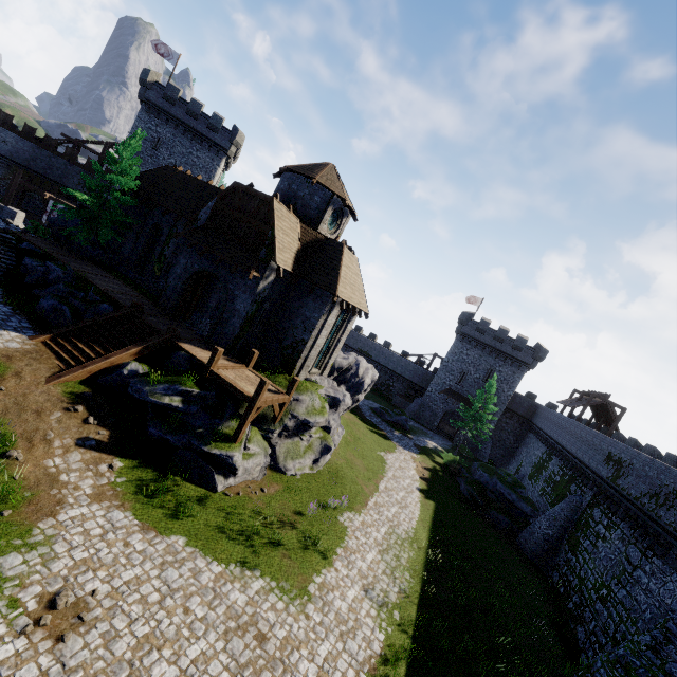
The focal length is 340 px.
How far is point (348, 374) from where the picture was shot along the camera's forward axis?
2742 cm

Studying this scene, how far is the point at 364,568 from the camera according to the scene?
48.1ft

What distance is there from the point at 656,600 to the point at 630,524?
14.0 ft

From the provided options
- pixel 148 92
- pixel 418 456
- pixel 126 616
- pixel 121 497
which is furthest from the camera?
pixel 148 92

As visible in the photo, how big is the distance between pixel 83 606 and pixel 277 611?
5406 millimetres

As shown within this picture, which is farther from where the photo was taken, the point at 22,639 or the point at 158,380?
the point at 158,380

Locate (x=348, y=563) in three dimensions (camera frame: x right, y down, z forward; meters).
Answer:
(0.43, 9.59, 14.45)

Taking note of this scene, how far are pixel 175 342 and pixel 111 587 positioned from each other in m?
10.4

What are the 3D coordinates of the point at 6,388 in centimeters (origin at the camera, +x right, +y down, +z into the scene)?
(-1186, 180, 1211)

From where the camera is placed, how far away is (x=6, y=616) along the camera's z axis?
756cm

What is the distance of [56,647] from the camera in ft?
24.5

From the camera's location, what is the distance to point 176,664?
27.0 ft

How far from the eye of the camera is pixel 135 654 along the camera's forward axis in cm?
803

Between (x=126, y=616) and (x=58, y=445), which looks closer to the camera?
(x=126, y=616)

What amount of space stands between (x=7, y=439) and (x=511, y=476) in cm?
3410

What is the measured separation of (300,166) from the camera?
74.8 feet

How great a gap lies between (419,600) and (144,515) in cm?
1170

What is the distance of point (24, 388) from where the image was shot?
12469mm

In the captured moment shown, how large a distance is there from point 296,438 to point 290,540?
233 inches

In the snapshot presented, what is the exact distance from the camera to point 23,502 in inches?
396

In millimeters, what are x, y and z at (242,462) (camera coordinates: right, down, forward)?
(-4437, 5760, 15688)

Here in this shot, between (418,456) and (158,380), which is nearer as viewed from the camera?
(158,380)

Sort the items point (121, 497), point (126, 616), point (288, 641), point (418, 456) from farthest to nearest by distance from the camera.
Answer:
1. point (418, 456)
2. point (121, 497)
3. point (288, 641)
4. point (126, 616)
